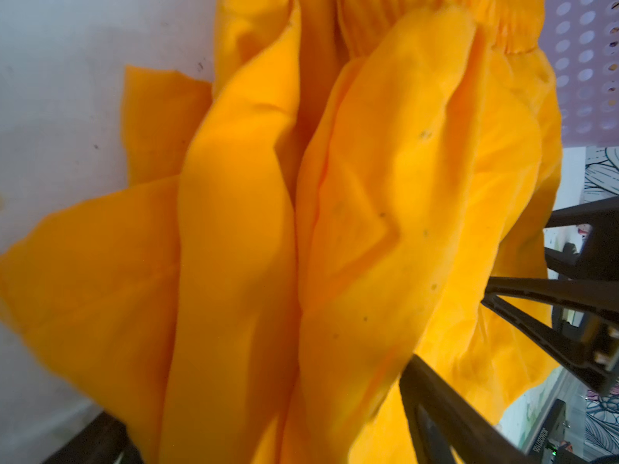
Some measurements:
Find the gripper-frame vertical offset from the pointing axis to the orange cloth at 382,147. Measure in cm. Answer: Move 7.4 cm up.
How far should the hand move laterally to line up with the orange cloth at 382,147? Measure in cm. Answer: Should be 2.5 cm right.
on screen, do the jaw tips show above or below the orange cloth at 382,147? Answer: In the picture, the jaw tips are below the orange cloth at 382,147.
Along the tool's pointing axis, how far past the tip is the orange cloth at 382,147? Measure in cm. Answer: Estimated 0.9 cm.
